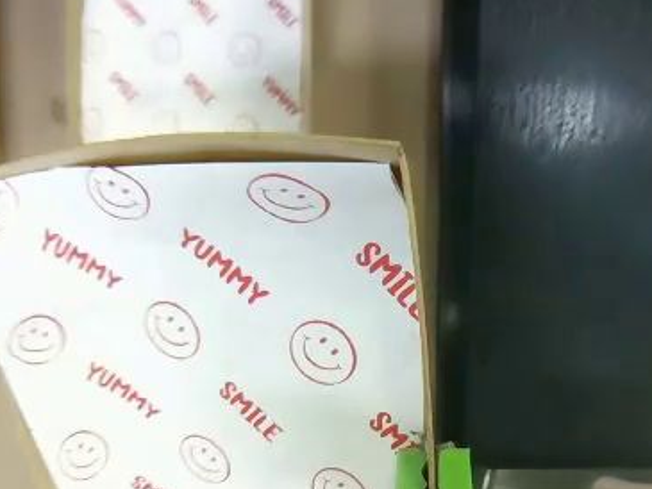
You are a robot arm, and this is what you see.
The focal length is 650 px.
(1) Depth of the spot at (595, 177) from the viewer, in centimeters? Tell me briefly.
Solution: About 31.9 cm from the camera.
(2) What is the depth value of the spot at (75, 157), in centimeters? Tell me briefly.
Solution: 15.4 cm, roughly.
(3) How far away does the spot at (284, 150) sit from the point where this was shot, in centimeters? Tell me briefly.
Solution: Maybe 13.7 cm.
